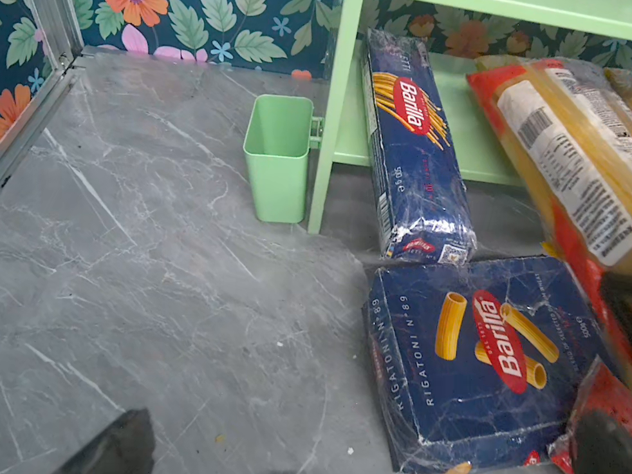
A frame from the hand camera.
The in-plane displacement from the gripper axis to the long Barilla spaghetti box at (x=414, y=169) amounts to 4.1cm to the right and 4.9cm down.
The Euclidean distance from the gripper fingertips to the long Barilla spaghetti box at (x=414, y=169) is 24.8cm.
